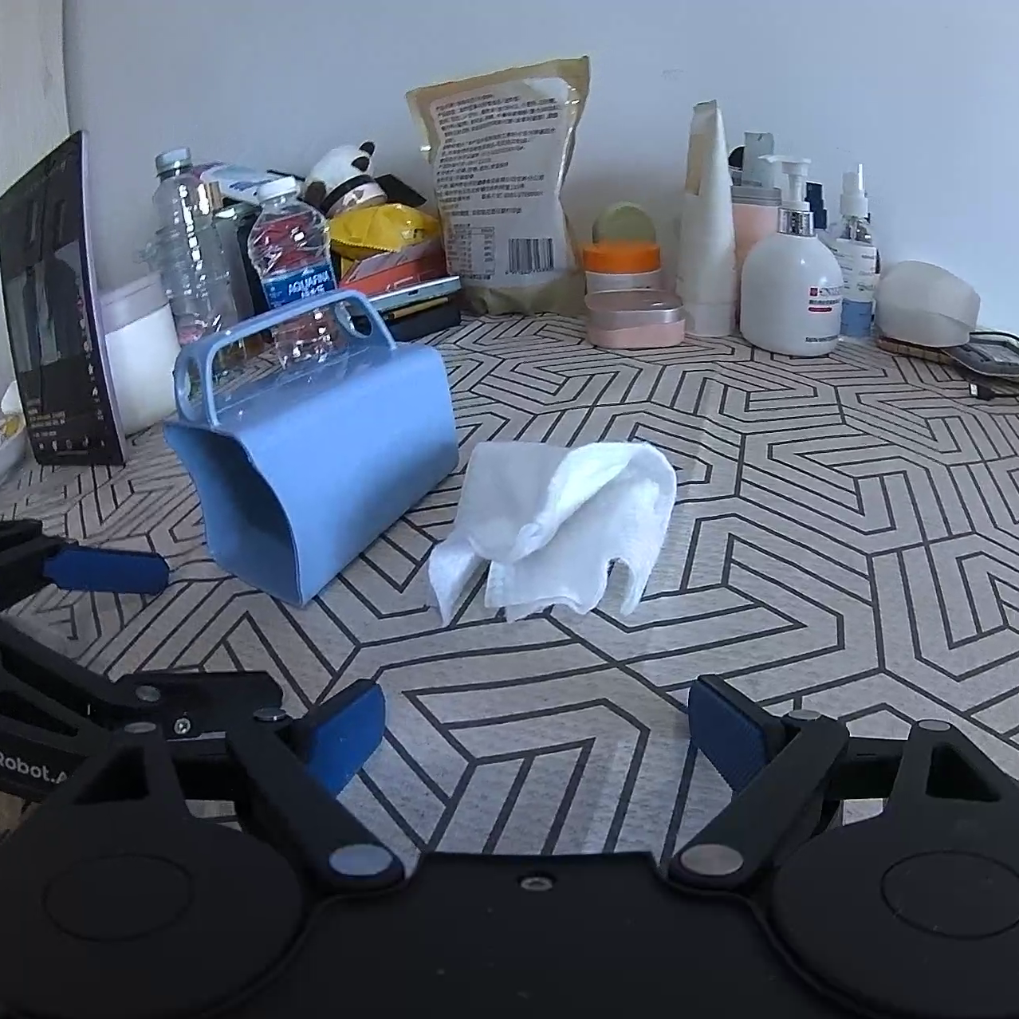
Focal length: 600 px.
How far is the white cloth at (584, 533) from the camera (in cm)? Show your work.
True size ≈ 7.3 cm
Endpoints: (450, 533), (665, 533)
Size in pixels = 665 − 450 = 215 px
Distance = focal length × true size / size in pixels = 600 × 7.3 / 215 = 20.4 cm
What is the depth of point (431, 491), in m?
0.259
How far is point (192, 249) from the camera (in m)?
0.387
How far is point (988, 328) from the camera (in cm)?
42.3
